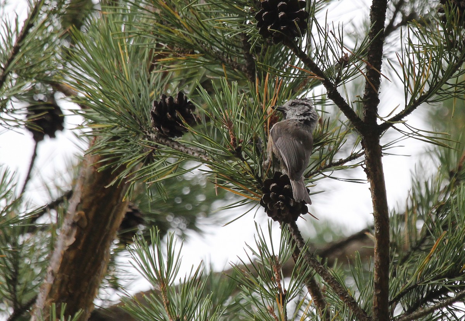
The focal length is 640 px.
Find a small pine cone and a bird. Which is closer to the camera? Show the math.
Small pine cone: pixel (281, 199), depth ≈ 58.4 cm
Bird: pixel (294, 142), depth ≈ 70.1 cm
Comparison: 58.4 < 70.1
Answer: small pine cone
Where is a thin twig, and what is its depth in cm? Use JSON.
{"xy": [328, 86], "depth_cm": 53.0}
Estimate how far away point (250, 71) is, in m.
0.661
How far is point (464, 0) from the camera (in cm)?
56.4
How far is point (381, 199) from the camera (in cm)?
54.0
